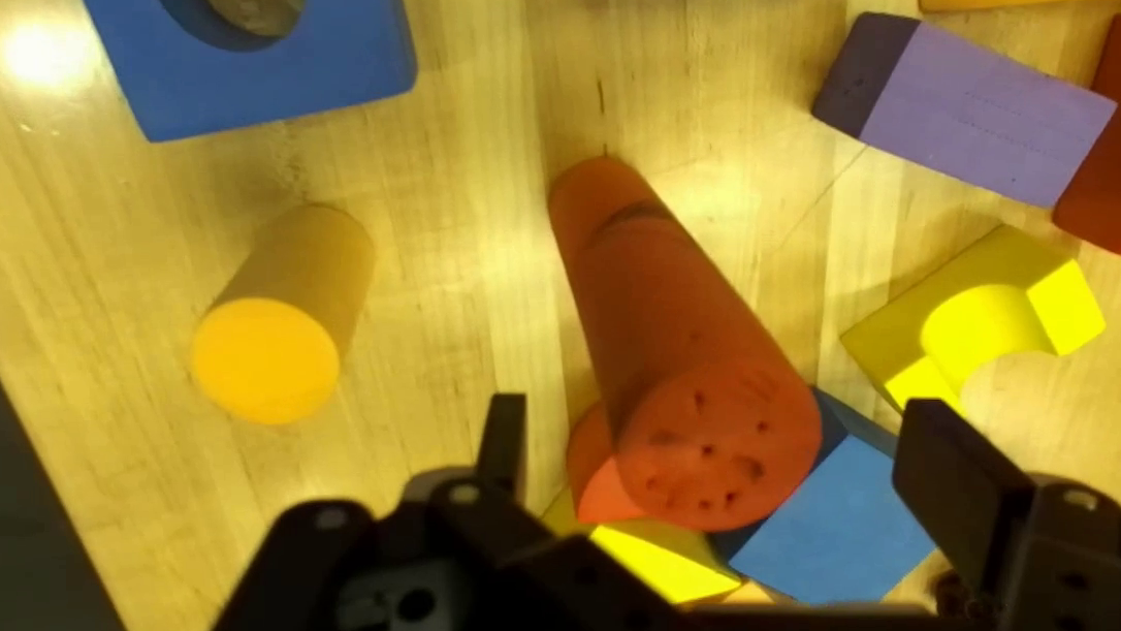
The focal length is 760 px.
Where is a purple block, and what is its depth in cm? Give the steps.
Position in the image: (924, 94)
Opposite edges: (837, 58), (1082, 160)
Apparent size = √((1082 − 837)² + (160 − 58)²) = 265 px
True size ≈ 8.4 cm
Distance = focal length × true size ÷ apparent size = 760 × 8.4 ÷ 265 = 24.1 cm
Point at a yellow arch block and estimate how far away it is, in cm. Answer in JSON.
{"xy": [1006, 303], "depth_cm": 27.4}
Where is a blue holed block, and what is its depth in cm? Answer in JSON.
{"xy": [213, 79], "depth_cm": 20.0}
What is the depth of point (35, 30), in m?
0.22
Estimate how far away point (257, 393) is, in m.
0.20
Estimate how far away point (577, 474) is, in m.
0.29
